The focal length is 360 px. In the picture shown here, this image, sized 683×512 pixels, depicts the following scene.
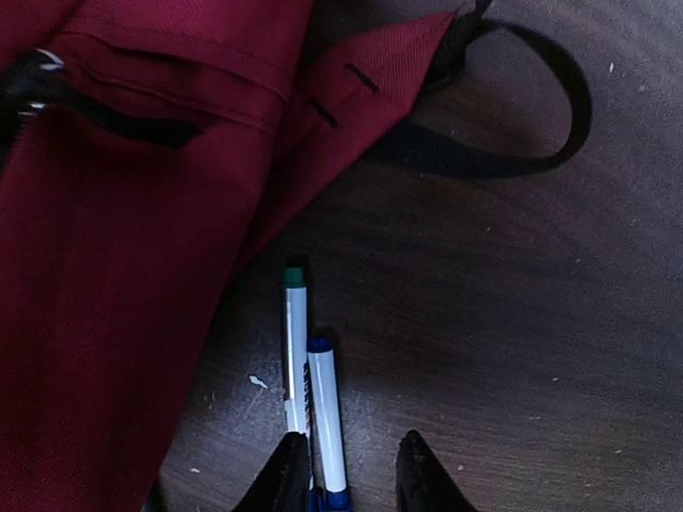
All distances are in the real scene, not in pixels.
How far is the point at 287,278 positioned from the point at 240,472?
0.099 meters

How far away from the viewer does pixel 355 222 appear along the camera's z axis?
0.472ft

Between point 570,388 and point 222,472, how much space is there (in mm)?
172

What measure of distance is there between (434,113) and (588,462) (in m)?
0.197

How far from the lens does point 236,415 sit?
0.478 ft

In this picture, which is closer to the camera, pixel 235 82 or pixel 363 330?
pixel 235 82

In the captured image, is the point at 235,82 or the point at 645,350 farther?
the point at 645,350

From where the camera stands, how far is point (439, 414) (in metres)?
0.144

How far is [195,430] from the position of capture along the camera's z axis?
14.6 centimetres

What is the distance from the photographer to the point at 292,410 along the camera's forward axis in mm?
138

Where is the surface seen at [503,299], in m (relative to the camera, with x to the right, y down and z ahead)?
(0.066, 0.019, 0.143)

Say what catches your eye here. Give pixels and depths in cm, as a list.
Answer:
- blue-capped marker [328, 421]: 13.8 cm

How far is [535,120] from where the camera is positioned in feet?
0.466

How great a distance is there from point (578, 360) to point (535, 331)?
0.032 metres

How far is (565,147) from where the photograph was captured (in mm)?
142

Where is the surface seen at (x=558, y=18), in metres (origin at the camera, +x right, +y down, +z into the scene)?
(0.112, -0.125, 0.141)

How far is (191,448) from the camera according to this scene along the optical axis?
146mm
